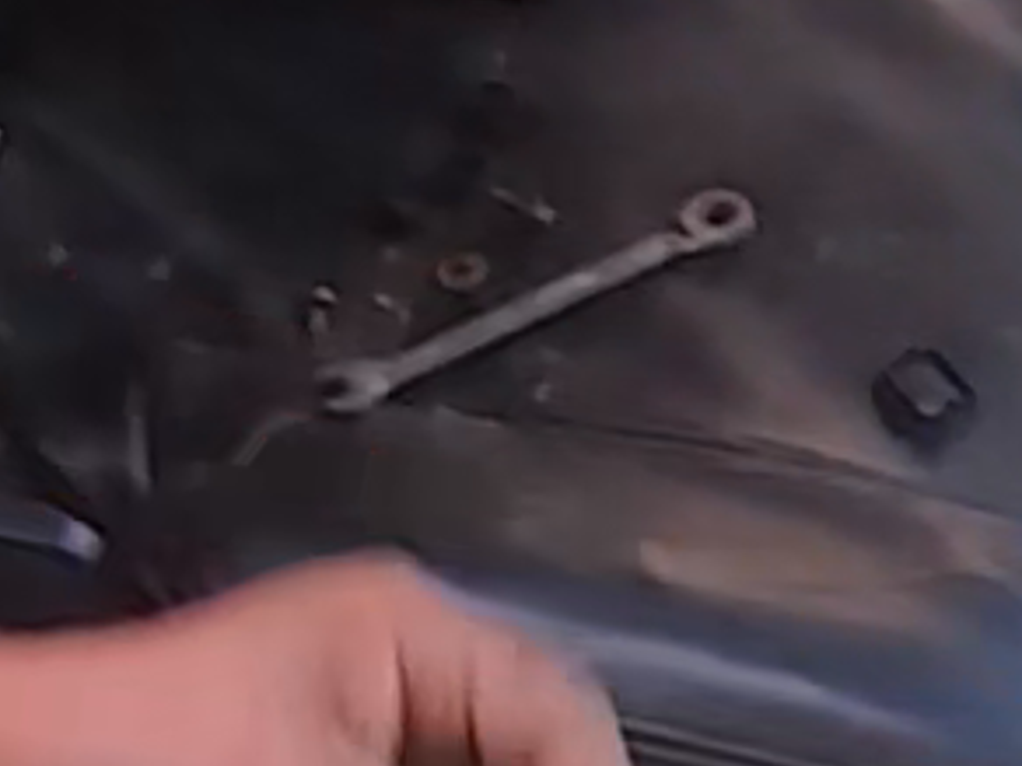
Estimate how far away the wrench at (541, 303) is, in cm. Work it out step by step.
Edges: (316, 400), (752, 203)
Physical span across the view ≈ 16.2 cm
Span in the image = sqrt((752 - 316)^2 + (400 - 203)^2) = 478 px
Focal length ≈ 1990 px
Distance from the camera = focal length * physical span / span in the image = 1990 * 16.2 / 478 = 67.4 cm
